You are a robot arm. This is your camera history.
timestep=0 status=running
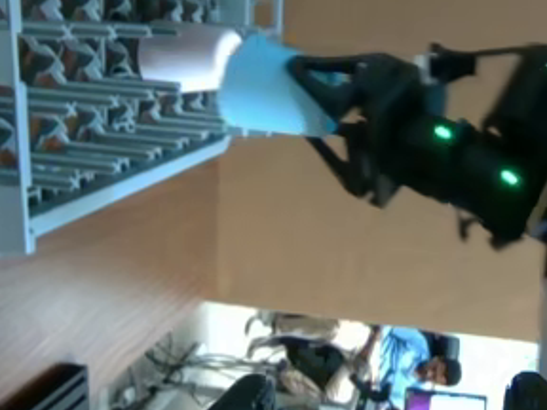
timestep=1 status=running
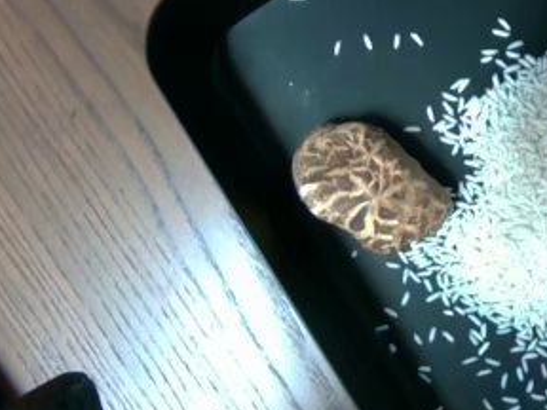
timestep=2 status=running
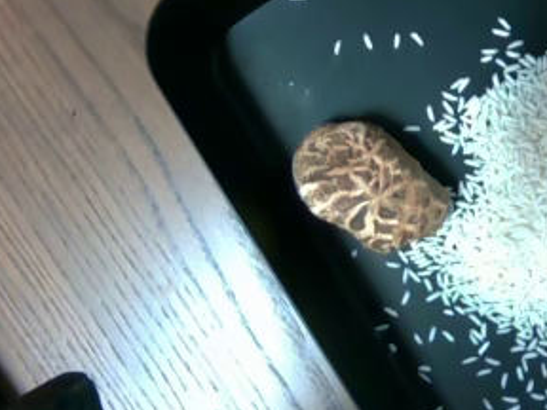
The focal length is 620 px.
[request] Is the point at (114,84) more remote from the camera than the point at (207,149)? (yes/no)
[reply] yes
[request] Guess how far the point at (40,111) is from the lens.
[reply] approximately 29.9 centimeters
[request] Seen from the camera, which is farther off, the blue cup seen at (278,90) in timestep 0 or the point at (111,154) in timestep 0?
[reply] the point at (111,154) in timestep 0
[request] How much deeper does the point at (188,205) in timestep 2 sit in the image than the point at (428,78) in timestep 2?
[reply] approximately 4.2 centimeters
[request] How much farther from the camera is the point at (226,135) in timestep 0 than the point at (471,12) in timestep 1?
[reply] 63.6 centimeters
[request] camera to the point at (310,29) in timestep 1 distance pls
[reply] approximately 25.5 centimeters
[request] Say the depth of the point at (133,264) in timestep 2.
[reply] approximately 29.6 centimeters
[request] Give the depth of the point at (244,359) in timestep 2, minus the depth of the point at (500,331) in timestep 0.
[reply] -57.8 centimeters
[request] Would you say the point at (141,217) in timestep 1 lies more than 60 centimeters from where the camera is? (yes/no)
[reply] no
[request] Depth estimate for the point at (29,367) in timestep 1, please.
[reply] approximately 31.8 centimeters
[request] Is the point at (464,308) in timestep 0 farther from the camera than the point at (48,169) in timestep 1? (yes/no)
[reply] yes
